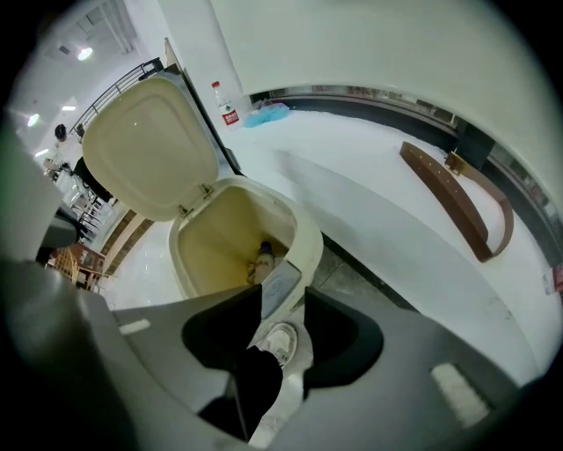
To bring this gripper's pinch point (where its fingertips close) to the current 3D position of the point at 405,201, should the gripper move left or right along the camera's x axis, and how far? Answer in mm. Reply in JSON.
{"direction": "right", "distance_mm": 198}

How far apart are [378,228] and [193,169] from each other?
38.5 centimetres

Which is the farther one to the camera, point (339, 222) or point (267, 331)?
point (267, 331)

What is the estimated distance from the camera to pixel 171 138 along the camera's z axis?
17.1 cm

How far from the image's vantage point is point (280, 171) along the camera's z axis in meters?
0.400

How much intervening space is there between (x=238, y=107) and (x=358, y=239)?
32.56 inches

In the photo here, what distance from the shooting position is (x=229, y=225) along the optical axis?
1.130 feet

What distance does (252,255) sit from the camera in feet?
1.670

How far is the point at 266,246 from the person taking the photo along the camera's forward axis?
1.677ft

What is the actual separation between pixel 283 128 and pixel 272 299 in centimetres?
48.2

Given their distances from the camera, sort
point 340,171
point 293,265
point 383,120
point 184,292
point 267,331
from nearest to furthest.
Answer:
point 293,265, point 184,292, point 340,171, point 383,120, point 267,331

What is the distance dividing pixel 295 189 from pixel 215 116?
58.9 cm

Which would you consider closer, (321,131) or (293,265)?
(293,265)

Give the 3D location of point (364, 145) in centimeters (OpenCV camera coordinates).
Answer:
(18.5, -17.5, 25.0)

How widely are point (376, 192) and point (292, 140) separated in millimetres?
260

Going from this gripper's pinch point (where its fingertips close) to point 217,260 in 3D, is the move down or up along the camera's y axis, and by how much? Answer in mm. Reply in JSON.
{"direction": "down", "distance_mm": 55}

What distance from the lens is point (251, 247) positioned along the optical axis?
0.490 metres

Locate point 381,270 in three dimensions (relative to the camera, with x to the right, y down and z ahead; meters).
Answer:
(0.280, 0.138, 0.317)

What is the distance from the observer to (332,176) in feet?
0.797

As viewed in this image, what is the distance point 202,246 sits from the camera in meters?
0.297

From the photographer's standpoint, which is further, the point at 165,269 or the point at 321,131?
the point at 165,269

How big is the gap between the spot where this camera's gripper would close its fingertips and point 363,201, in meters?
0.212

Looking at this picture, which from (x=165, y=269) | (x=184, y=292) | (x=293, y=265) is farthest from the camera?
(x=165, y=269)

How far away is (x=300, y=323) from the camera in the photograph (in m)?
0.400

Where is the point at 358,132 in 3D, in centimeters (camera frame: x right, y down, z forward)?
(20.0, -24.0, 28.6)

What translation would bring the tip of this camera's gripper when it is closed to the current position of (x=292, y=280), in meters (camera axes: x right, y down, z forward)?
(0.016, 0.006, 0.023)

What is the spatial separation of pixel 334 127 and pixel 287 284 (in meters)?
0.420
